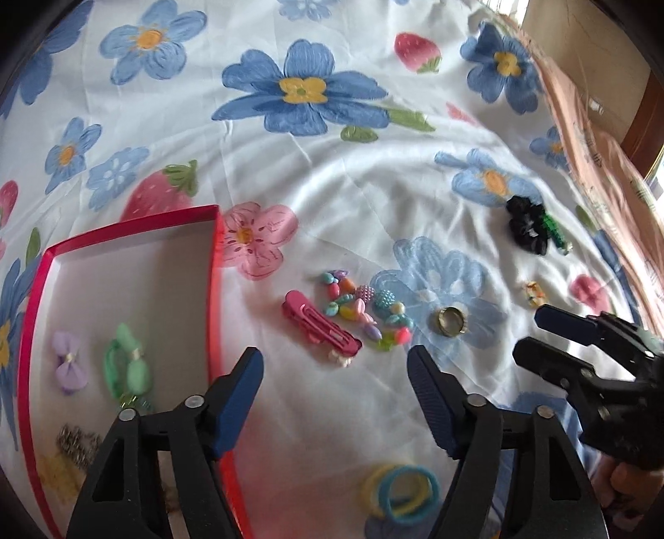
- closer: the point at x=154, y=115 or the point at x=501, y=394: The point at x=501, y=394
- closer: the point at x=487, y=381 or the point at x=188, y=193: The point at x=487, y=381
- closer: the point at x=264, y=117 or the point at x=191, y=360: The point at x=191, y=360
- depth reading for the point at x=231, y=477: 97 mm
